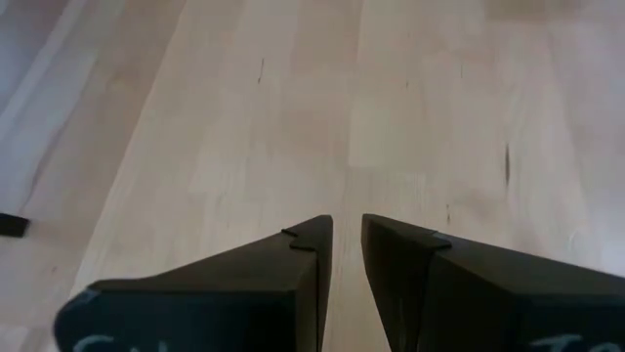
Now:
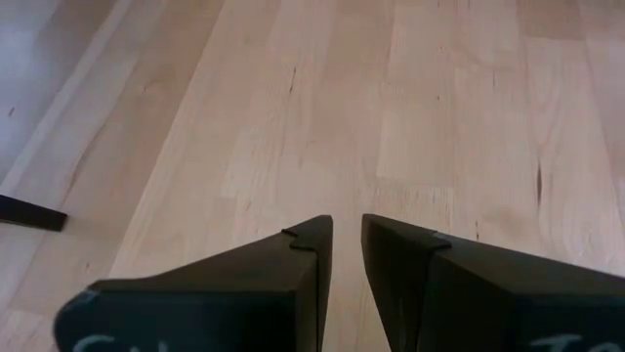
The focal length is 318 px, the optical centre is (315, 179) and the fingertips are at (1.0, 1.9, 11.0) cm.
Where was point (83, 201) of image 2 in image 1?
[45, 205]
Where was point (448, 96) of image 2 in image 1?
[417, 83]
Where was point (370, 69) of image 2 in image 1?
[339, 60]
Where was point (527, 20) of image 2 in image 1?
[493, 5]
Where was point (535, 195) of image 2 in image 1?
[503, 177]
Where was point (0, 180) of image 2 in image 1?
out of view
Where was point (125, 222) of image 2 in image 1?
[92, 224]
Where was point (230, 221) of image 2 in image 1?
[202, 217]
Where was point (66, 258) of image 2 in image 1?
[31, 264]
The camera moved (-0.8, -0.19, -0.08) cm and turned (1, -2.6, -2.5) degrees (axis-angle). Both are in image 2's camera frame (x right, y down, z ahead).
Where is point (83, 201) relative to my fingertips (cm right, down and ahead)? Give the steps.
In image 1: (45, 205)
Lens distortion: small
Corrected for the turn = (45, 205) rotated by (-1, 2.6, 2.5) degrees = (68, 198)
Parallax in x = 68 - 83 = -15 px
Pixels from centre = 68 - 315 = -247 px
Depth = (focal length * move right - pixels from centre * move ahead) / parallax = (318 * (-0.8) - (-247) * (-0.08)) / (-15) = (-254.4 - 19.76) / (-15) = -274.16 / (-15) = 18.3 cm
Right of the camera: about -13.5 cm
Down from the camera: about 1.3 cm
From the fingertips = (right, down, depth) - fingertips = (-13.5, 1.3, 18.3) - (1.0, 1.9, 11.0) = (-14.5, -0.6, 7.3) cm
Is that point where the fingertips would close? no
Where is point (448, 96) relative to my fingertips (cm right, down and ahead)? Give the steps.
In image 1: (417, 83)
Lens distortion: small, but the parallax is too slight for a reliable depth
Estimated depth: about 21.3 cm
Right of the camera = (x - centre x) * depth / focal length = (448 - 315) * 21.3 / 318 = 8.9 cm
Down from the camera = (y - centre y) * depth / focal length = (96 - 179) * 21.3 / 318 = -5.6 cm
From the fingertips = (right, down, depth) - fingertips = (8.9, -5.6, 21.3) - (1.0, 1.9, 11.0) = (7.9, -7.5, 10.3) cm
Is that point where the fingertips would close? no
